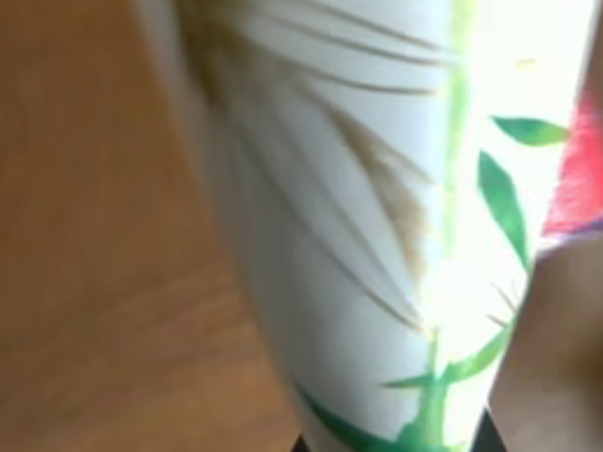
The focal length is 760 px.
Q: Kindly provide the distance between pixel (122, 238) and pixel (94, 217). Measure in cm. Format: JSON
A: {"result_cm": 1.6}
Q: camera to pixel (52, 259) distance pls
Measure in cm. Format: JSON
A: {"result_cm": 36.4}
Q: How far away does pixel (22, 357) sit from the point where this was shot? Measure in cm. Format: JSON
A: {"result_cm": 36.6}
